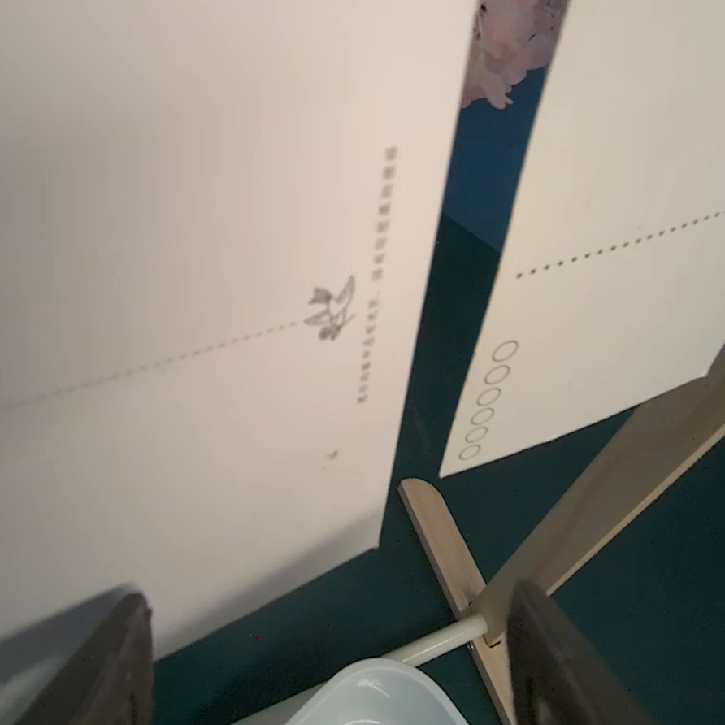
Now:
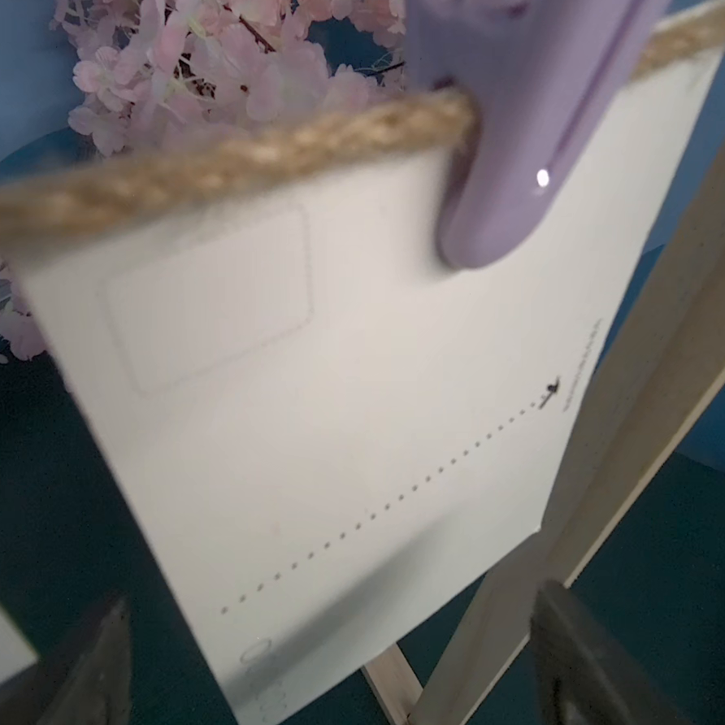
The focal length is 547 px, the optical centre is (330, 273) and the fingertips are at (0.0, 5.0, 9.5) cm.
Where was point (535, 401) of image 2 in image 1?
out of view
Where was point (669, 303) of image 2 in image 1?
out of view
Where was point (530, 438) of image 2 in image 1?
out of view
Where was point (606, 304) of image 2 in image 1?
out of view
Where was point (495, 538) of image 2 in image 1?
[666, 355]
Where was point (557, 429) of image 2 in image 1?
out of view
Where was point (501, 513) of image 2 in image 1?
[697, 319]
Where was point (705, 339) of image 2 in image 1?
out of view
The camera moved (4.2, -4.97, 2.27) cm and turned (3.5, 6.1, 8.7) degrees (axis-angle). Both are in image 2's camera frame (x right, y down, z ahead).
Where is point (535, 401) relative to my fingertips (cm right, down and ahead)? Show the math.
Same point in image 1: out of view, so can't triangulate
Depth by eye: about 11.7 cm
Right of the camera = (x - centre x) * depth / focal length = (535 - 330) * 11.7 / 547 = 4.4 cm
Down from the camera = (y - centre y) * depth / focal length = (401 - 273) * 11.7 / 547 = 2.7 cm
From the fingertips = (right, down, depth) - fingertips = (4.4, 2.7, 11.7) - (0.0, 5.0, 9.5) = (4.4, -2.3, 2.2) cm
Between the fingers? no
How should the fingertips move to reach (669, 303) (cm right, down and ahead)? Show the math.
Same point in image 1: out of view, so can't triangulate
Depth by eye: about 14.8 cm
Right of the camera = (x - centre x) * depth / focal length = (669 - 330) * 14.8 / 547 = 9.2 cm
Down from the camera = (y - centre y) * depth / focal length = (303 - 273) * 14.8 / 547 = 0.8 cm
From the fingertips = (right, down, depth) - fingertips = (9.2, 0.8, 14.8) - (0.0, 5.0, 9.5) = (9.2, -4.2, 5.3) cm
Between the fingers? no
